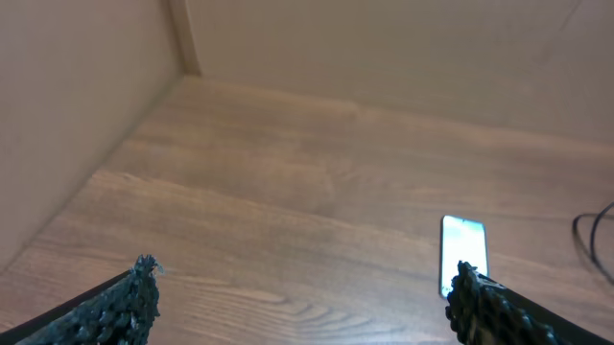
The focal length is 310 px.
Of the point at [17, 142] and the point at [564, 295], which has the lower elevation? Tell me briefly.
It's the point at [564, 295].
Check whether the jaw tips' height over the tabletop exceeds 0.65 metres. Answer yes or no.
No.
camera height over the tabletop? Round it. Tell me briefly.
The camera is at 0.50 metres.
